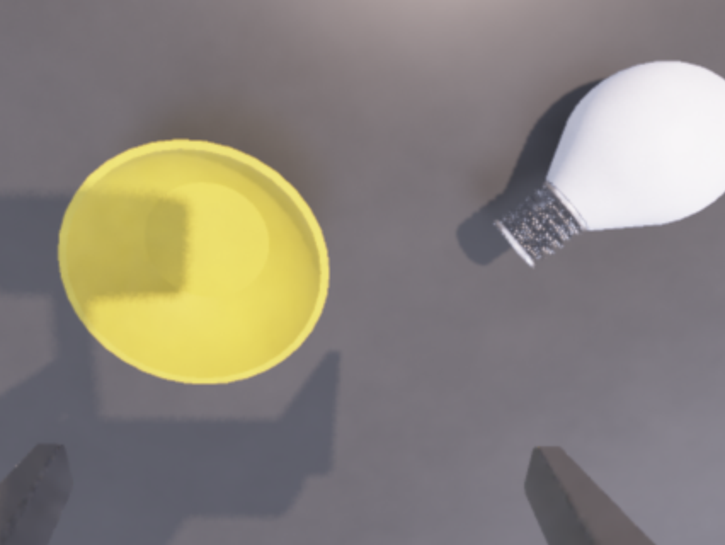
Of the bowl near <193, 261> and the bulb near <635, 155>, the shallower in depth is the bulb.
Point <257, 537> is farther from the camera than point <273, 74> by 12.1 centimeters.
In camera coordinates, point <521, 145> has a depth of 25.2 centimeters.
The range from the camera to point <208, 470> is 31.9 centimeters.
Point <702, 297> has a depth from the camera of 29.6 centimeters.
